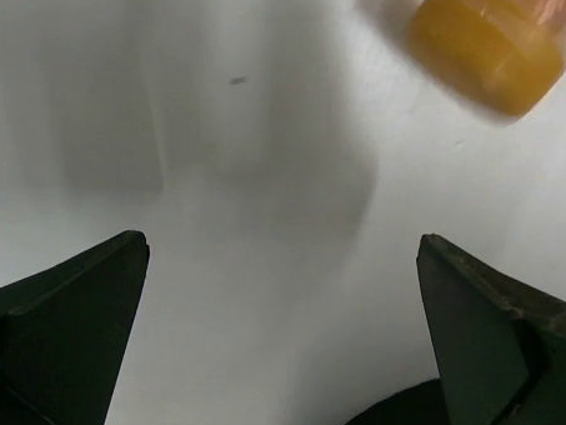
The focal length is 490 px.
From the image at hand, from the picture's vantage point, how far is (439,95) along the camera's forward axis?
0.535 feet

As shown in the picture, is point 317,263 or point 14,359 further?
point 317,263

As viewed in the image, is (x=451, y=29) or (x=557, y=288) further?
(x=557, y=288)

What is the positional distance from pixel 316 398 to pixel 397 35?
0.16 meters

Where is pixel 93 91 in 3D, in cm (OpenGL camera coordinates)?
(-5.9, 3.8, -15.2)

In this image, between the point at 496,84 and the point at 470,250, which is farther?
the point at 470,250

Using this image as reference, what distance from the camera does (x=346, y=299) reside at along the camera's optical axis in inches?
7.88

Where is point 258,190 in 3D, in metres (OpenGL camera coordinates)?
(-0.009, 0.008, -0.173)

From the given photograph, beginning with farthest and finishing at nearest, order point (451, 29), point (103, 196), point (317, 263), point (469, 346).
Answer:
point (317, 263) → point (103, 196) → point (451, 29) → point (469, 346)

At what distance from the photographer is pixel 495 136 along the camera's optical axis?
172mm

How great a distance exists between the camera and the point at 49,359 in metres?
0.10

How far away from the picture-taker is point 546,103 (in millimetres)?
168

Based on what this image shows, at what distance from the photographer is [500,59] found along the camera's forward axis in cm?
12.6

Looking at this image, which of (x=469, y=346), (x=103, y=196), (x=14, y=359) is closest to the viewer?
(x=14, y=359)

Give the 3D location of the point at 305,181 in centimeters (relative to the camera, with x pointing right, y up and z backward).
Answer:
(0.8, 1.1, -17.4)

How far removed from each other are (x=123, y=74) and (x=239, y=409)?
0.15 meters

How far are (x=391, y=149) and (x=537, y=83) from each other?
53 mm

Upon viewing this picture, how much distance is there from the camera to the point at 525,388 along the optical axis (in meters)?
0.08

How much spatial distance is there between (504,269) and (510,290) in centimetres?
11.6

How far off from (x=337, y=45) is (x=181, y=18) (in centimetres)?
4.9

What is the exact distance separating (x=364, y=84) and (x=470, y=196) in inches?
2.44

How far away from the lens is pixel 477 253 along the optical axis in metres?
0.20

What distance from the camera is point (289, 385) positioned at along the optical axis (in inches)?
8.68
